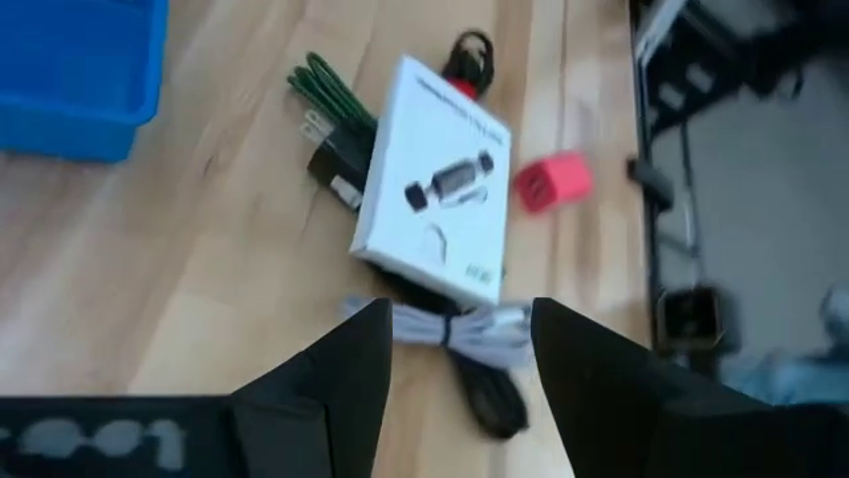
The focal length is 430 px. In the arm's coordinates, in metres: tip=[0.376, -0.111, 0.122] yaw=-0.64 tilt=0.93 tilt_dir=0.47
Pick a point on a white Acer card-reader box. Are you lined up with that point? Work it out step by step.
White Acer card-reader box: pixel (431, 223)
Where the gripper would land, going straight down: (316, 379)
Gap right in the image ≈ 0.033 m
Gap up in the image ≈ 0.069 m
Image right, in the arm's axes = (cos(yaw), sin(yaw)) = (cos(-0.64), sin(-0.64)) = (0.802, -0.597)
Image up, in the arm's axes = (-sin(yaw), cos(yaw)) = (0.597, 0.802)
Move = gap right × image right + gap up × image up = 0.033 × (0.802, -0.597) + 0.069 × (0.597, 0.802) = (0.068, 0.036) m
New position = tip + move = (0.376, -0.111) + (0.068, 0.036) = (0.444, -0.075) m
Distance to move = √(0.068² + 0.036²) = 0.077 m
Lined up (within 0.02 m)? 0.077 ≥ 0.02, so no
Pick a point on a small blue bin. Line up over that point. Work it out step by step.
Small blue bin: pixel (81, 45)
Where the gripper would land, going straight down: (316, 379)
Gap right in the image ≈ -0.133 m
Gap up in the image ≈ 0.142 m
Image right, in the arm's axes = (cos(yaw), sin(yaw)) = (cos(-0.64), sin(-0.64)) = (0.802, -0.597)
Image up, in the arm's axes = (-sin(yaw), cos(yaw)) = (0.597, 0.802)
Move = gap right × image right + gap up × image up = -0.133 × (0.802, -0.597) + 0.142 × (0.597, 0.802) = (-0.022, 0.193) m
New position = tip + move = (0.376, -0.111) + (-0.022, 0.193) = (0.354, 0.082) m
Distance to move = √((-0.022)² + 0.193²) = 0.194 m
Lined up to begin with (within 0.02 m)? 0.194 ≥ 0.02, so no
